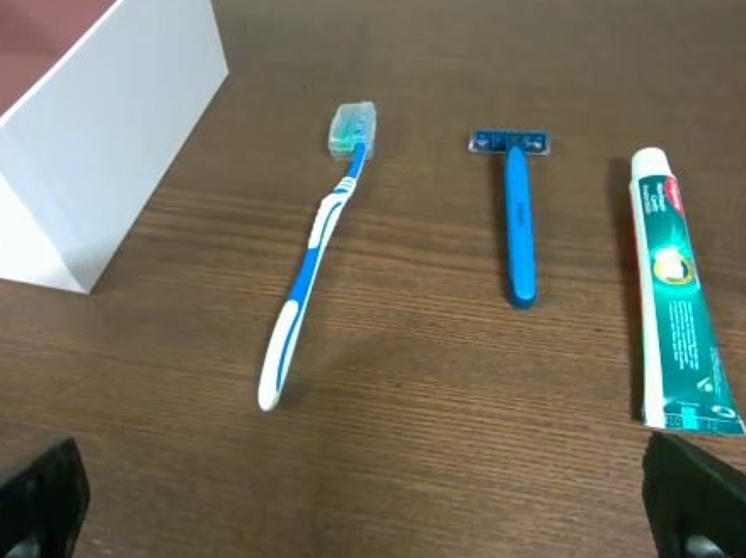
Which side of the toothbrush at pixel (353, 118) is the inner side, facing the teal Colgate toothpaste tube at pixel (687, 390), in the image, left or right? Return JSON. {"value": "right"}
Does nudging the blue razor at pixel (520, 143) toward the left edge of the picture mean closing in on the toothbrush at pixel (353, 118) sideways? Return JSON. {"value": "yes"}
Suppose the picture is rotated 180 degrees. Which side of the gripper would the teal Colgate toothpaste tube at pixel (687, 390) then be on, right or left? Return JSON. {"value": "left"}
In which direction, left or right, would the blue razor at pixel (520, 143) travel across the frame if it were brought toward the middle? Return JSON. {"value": "left"}
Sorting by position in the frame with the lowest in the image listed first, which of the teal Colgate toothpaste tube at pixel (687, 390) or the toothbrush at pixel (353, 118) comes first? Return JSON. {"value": "the teal Colgate toothpaste tube"}
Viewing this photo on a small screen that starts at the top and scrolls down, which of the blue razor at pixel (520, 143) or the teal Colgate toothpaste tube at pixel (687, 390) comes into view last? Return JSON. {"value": "the teal Colgate toothpaste tube"}
